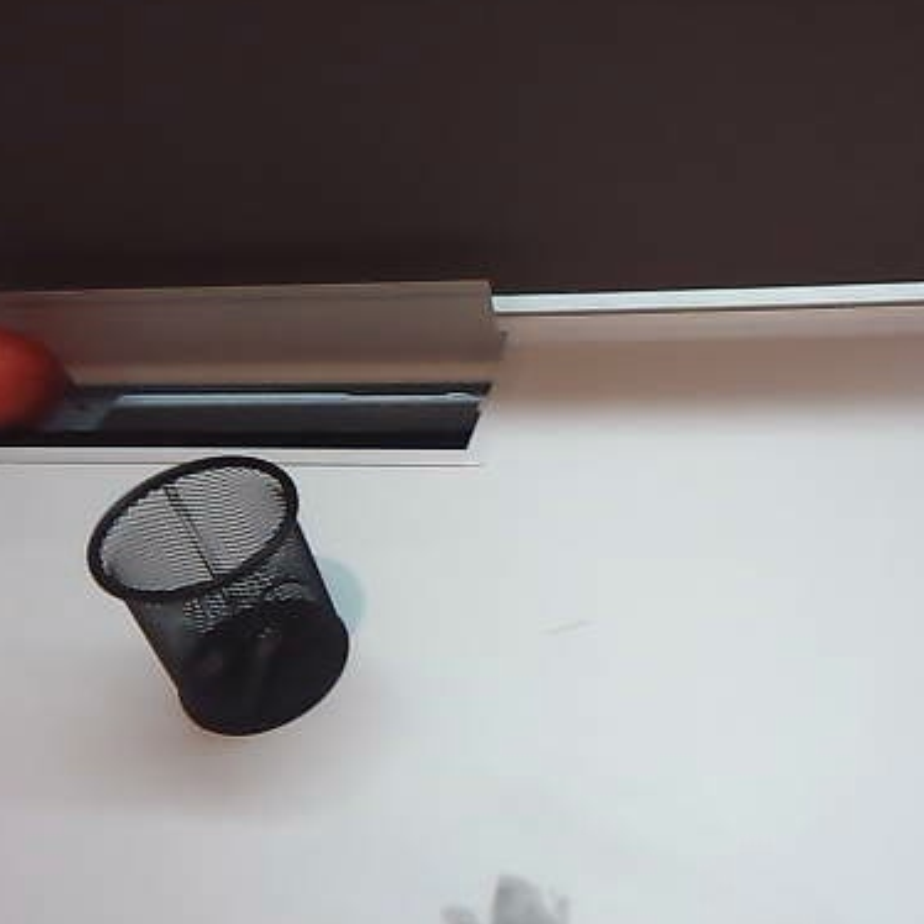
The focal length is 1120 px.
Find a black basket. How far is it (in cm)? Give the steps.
Position in the image: (201, 549)
Opposite edges: (157, 476), (311, 706)
Span in pixels = √((311 - 157)² + (706 - 476)²) = 277 px
Actual span ≈ 12.8 cm
Distance = focal length · actual span / span in pixels = 1120 · 12.8 / 277 = 51.8 cm
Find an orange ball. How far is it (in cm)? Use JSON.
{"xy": [3, 381], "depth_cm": 72.5}
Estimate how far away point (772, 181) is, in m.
0.650
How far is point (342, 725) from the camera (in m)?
0.524
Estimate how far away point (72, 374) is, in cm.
78.7
